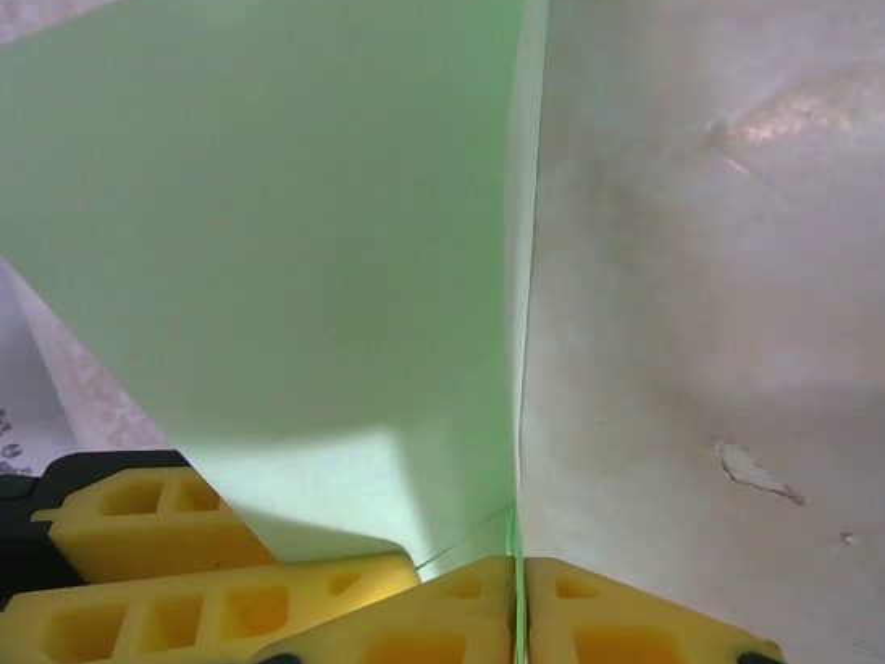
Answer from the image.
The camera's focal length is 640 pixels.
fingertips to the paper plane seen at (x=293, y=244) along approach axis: 0.9 cm
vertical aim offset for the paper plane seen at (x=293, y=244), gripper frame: 4.9 cm up
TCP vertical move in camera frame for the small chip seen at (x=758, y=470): Up
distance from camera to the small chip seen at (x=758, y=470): 8.7 cm
